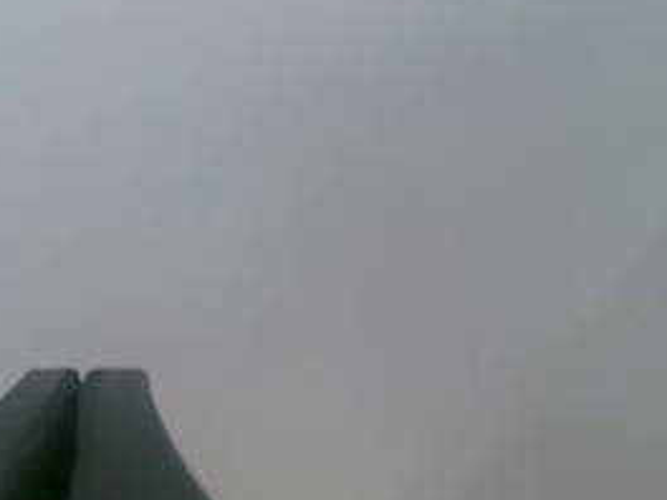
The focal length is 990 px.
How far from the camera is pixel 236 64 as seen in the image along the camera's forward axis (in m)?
0.455

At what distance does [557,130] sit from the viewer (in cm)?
51.0

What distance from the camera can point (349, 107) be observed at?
478 mm

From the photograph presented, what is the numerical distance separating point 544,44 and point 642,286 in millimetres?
149

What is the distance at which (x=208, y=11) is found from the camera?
1.454 ft

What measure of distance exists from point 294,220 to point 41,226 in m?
0.124

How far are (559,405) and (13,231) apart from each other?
31.3 centimetres

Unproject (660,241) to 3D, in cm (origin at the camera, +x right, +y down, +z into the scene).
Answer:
(17.1, -0.6, 54.8)

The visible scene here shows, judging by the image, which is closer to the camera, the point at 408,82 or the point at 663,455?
the point at 408,82

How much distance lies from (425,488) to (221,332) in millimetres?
156

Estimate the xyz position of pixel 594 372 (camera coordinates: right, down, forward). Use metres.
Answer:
(0.141, 0.066, 0.569)

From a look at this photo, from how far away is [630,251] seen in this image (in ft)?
1.792

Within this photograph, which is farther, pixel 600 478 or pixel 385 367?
pixel 600 478

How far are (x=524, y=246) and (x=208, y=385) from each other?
0.179 metres

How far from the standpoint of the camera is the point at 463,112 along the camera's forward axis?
494mm

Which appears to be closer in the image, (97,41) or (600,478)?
(97,41)

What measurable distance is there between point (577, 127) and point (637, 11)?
63 mm

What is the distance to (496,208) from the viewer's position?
1.699 feet

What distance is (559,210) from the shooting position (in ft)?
1.730

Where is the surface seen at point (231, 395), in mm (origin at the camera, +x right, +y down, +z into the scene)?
(-55, 75, 518)

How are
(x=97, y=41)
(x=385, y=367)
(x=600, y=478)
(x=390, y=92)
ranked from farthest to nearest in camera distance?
(x=600, y=478)
(x=385, y=367)
(x=390, y=92)
(x=97, y=41)

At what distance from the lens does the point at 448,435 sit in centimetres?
56.1

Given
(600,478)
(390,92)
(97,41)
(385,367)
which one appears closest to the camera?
(97,41)
